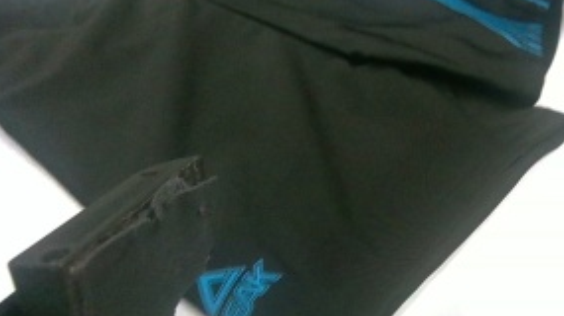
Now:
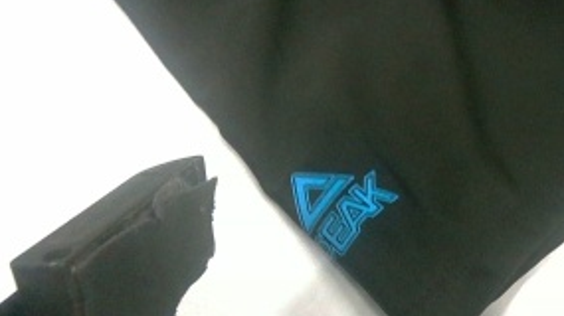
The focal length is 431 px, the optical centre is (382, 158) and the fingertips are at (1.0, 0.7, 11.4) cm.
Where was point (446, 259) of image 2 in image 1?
out of view
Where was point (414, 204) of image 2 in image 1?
[295, 278]
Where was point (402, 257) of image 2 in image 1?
out of view
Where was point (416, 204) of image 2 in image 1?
[296, 278]
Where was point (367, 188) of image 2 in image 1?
[256, 273]
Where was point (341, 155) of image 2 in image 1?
[235, 252]
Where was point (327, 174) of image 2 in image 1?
[225, 269]
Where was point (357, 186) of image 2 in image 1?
[248, 274]
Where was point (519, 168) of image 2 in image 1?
[378, 237]
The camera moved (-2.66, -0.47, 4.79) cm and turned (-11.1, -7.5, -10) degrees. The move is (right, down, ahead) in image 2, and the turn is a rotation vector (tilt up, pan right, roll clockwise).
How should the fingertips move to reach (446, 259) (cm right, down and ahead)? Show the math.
Same point in image 1: out of view, so can't triangulate
Depth by eye ≈ 12.8 cm
Right of the camera = (x − centre x) × depth / focal length = (446 − 382) × 12.8 / 431 = 1.9 cm
Down from the camera = (y − centre y) × depth / focal length = (259 − 158) × 12.8 / 431 = 3.0 cm
Offset = (right, down, depth) − fingertips = (1.9, 3.0, 12.8) − (1.0, 0.7, 11.4) = (0.9, 2.3, 1.4) cm
Between the fingers? no
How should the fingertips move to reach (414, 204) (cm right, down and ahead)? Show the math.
Same point in image 1: (295, 278)
Lens distortion: small
Without the rotation = (295, 278) rotated by (11.1, 7.5, 10) degrees = (343, 179)
Parallax in x = 343 − 414 = -71 px
Pixels from centre = 343 − 382 = -39 px
Depth = (focal length × move right − pixels from centre × move ahead) / parallax = (431 × (-2.66) − (-39) × 4.79) / (-71) = (-1146.46 − (-186.81)) / (-71) = -959.65 / (-71) = 13.5 cm
Right of the camera = (x − centre x) × depth / focal length = (414 − 382) × 13.5 / 431 = 1.0 cm
Down from the camera = (y − centre y) × depth / focal length = (204 − 158) × 13.5 / 431 = 1.4 cm
Offset = (right, down, depth) − fingertips = (1.0, 1.4, 13.5) − (1.0, 0.7, 11.4) = (0.0, 0.7, 2.1) cm
Between the fingers? no
